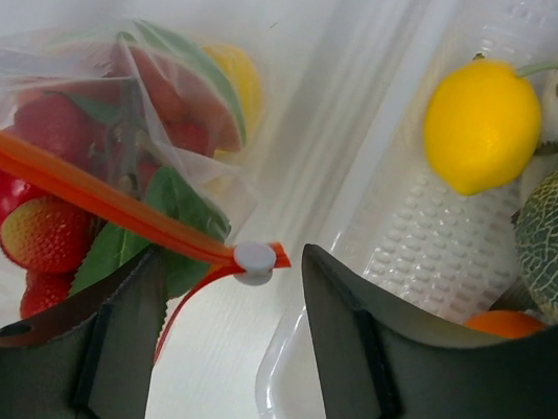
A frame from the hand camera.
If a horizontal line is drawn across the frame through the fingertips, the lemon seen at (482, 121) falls above it.
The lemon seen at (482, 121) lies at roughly 25 cm from the camera.
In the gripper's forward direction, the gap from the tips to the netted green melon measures 5 cm.
